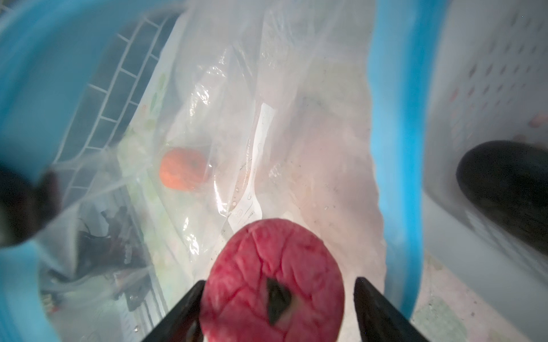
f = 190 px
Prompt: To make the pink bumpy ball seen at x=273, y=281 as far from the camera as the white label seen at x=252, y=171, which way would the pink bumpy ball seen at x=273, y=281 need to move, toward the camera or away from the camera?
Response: away from the camera

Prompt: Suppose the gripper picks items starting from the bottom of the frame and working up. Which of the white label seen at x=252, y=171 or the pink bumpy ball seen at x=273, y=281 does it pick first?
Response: the pink bumpy ball

